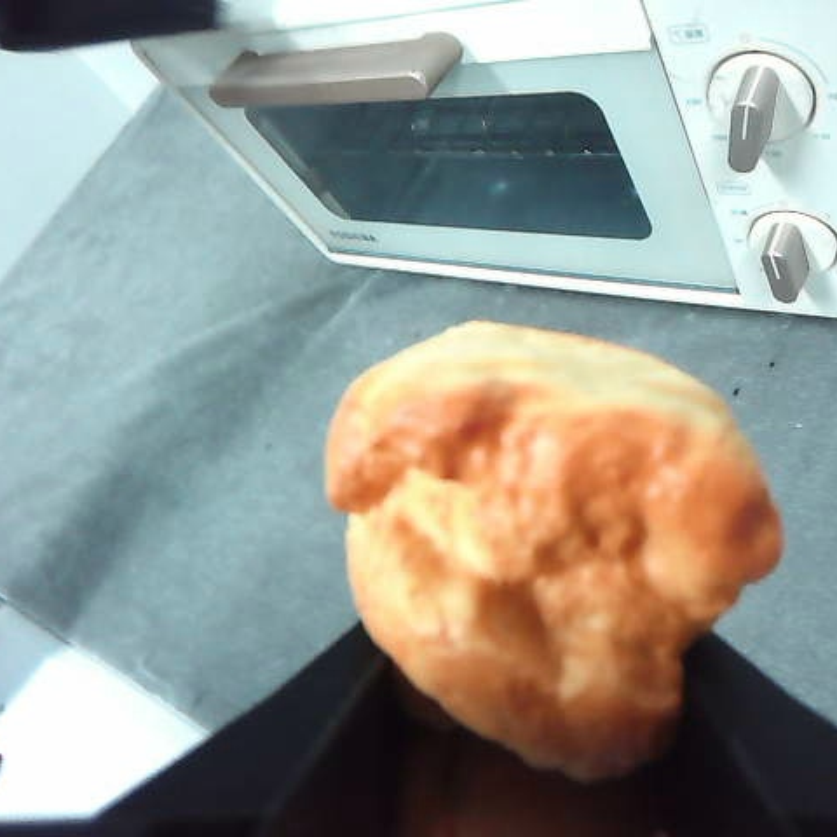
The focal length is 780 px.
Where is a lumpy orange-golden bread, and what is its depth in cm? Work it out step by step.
Position in the image: (557, 501)
Opposite edges: (338, 407), (707, 629)
Apparent size = √((707 - 338)² + (629 - 407)²) = 431 px
True size ≈ 4.7 cm
Depth = focal length × true size / apparent size = 780 × 4.7 / 431 = 8.5 cm
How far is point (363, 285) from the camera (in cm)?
55.4
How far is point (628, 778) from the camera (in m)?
0.086
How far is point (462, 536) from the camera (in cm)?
7.9
